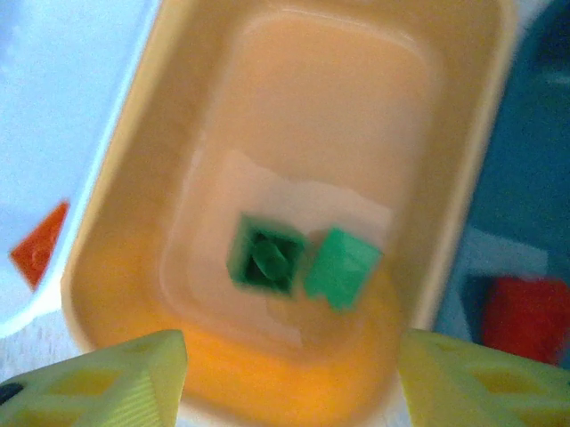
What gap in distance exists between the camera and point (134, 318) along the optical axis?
19.1 centimetres

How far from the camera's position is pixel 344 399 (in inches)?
6.07

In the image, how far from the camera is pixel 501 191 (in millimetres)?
200

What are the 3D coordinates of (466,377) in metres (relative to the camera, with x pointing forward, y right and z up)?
(0.065, 0.034, -0.030)

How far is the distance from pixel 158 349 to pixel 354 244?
13.3 cm

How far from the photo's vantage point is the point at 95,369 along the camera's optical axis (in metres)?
0.071

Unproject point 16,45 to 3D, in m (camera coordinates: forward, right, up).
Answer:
(0.245, -0.192, 0.122)

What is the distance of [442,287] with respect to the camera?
0.141 metres

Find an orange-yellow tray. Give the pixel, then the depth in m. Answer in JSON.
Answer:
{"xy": [134, 294], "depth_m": 0.201}

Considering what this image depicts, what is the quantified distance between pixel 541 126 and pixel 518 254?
7.6 centimetres

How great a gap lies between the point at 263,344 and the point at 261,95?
152 millimetres

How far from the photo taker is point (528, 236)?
0.642 ft

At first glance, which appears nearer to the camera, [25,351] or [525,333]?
[525,333]

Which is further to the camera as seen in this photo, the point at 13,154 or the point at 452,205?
the point at 13,154

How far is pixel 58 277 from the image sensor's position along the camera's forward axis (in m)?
0.158

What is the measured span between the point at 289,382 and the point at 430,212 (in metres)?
0.115

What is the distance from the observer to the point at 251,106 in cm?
21.8

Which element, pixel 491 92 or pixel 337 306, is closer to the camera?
pixel 491 92
